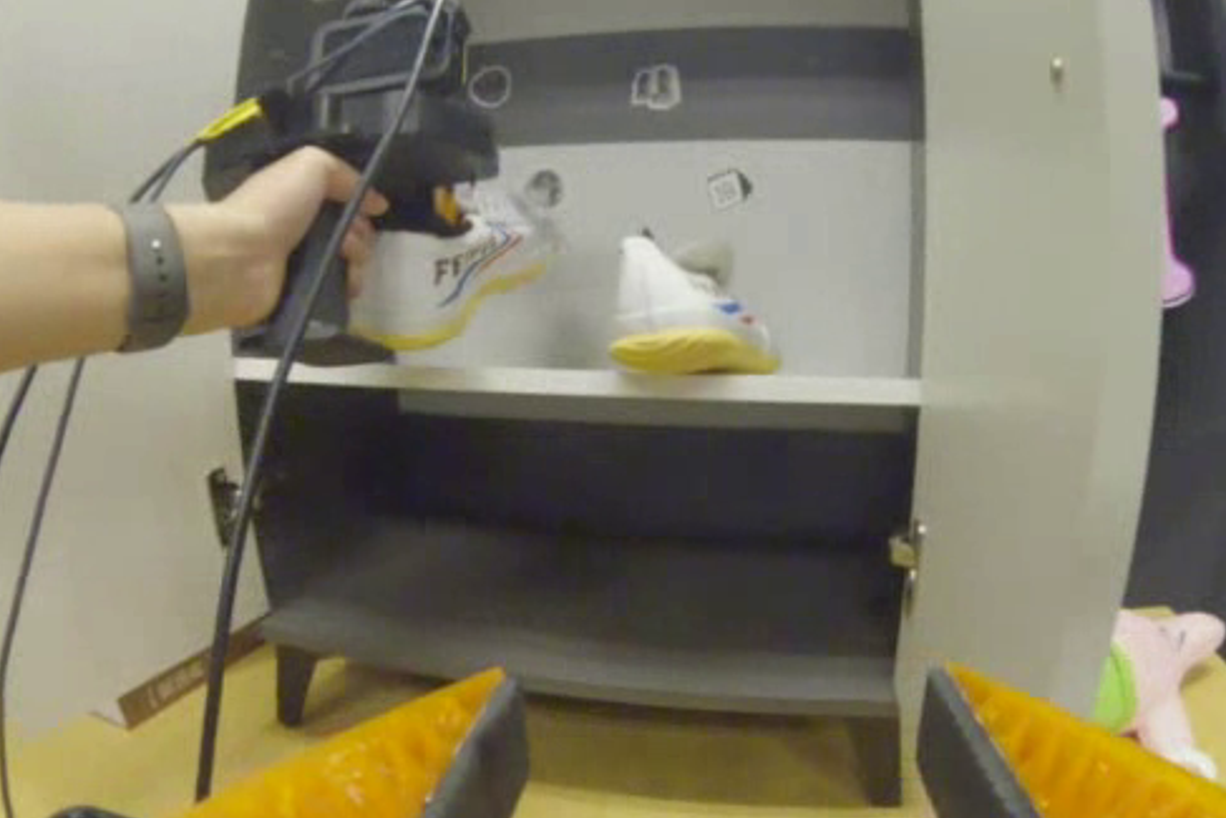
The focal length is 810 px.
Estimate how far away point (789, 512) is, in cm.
70.4
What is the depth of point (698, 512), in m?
0.717
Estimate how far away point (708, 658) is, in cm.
47.8
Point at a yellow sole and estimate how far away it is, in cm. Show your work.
Location: (678, 351)
Endpoints: (610, 351), (766, 351)
Size in the image = 766 - 610 = 156 px
Physical size: about 8.5 cm
Distance from the camera = focal length * physical size / size in the image = 810 * 8.5 / 156 = 44.1 cm
